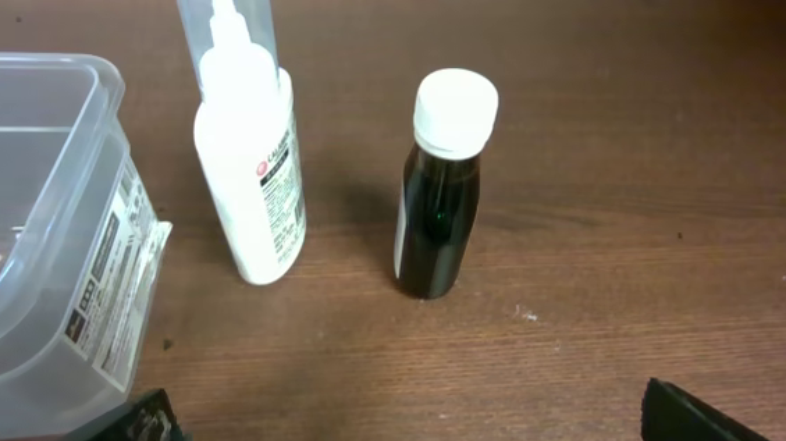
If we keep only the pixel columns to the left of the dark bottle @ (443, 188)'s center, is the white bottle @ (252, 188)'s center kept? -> yes
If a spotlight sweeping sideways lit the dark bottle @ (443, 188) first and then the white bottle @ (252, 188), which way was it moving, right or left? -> left
